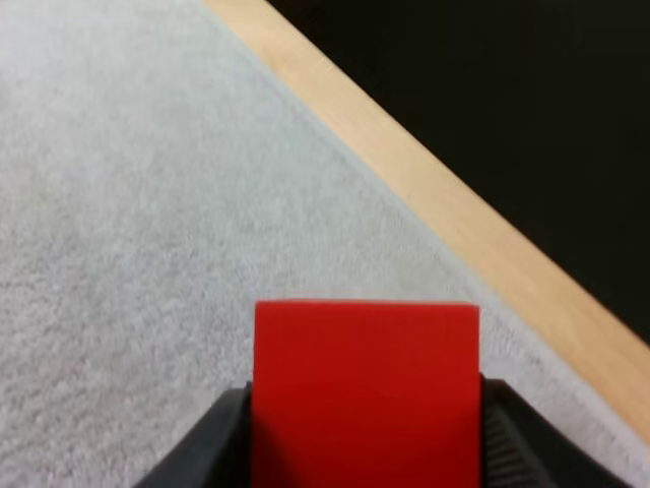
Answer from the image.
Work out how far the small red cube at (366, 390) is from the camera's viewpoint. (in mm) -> Its depth is about 104mm.
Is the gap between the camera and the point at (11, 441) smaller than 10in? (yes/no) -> Yes
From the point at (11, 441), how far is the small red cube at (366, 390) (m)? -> Close to 0.153m.
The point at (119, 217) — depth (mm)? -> Looks like 281mm.
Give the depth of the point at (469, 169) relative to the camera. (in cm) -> 32.1cm.
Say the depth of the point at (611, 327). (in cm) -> Somewhere near 23.2cm.
